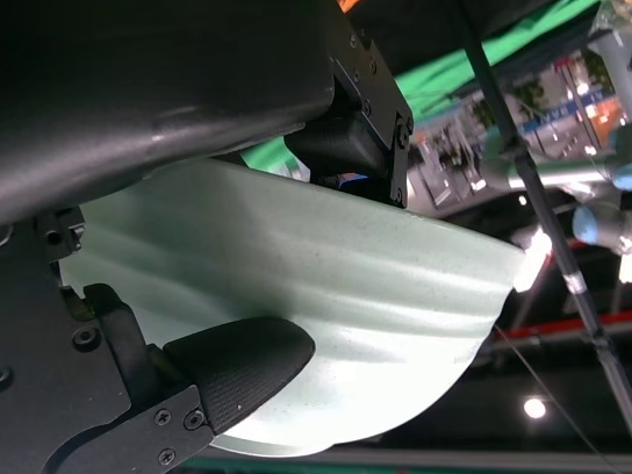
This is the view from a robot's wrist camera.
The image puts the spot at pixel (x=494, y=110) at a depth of 0.657 m.
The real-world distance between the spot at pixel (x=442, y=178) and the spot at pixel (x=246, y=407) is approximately 6.611 m.
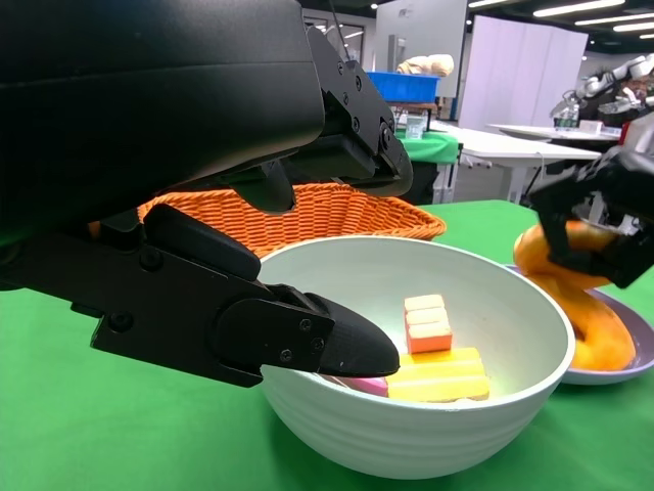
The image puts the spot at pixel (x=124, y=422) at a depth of 0.265 m.
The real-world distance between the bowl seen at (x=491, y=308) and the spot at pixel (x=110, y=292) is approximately 0.282 m.
